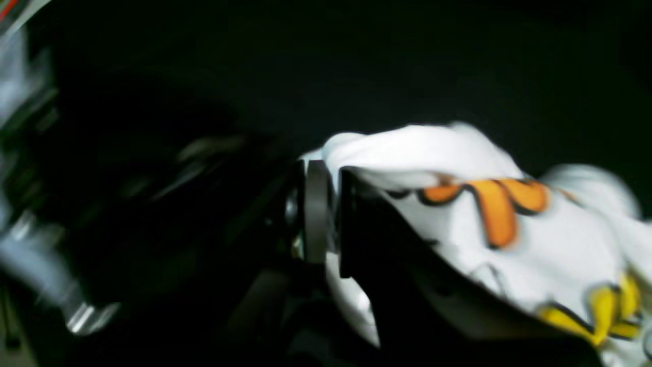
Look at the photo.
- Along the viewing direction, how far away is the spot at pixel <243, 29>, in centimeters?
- approximately 29.5 cm
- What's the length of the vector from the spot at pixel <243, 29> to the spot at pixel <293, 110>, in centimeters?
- approximately 11.7 cm
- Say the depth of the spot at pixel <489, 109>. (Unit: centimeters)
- approximately 25.0 cm
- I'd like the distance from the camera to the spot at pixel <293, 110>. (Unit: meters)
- approximately 0.260 m
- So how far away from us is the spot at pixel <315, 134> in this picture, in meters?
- approximately 0.251 m
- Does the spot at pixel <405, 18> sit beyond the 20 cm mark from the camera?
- yes
